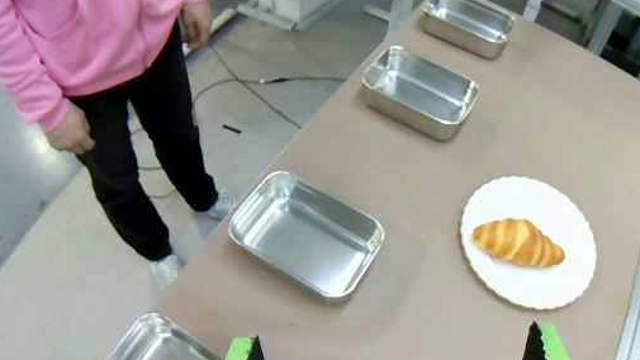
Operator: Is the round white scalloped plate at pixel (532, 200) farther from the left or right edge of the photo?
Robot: Left.
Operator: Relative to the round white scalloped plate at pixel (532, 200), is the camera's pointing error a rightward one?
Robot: No.
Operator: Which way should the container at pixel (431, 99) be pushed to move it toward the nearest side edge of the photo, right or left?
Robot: Right.
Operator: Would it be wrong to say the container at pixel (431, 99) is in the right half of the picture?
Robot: No.
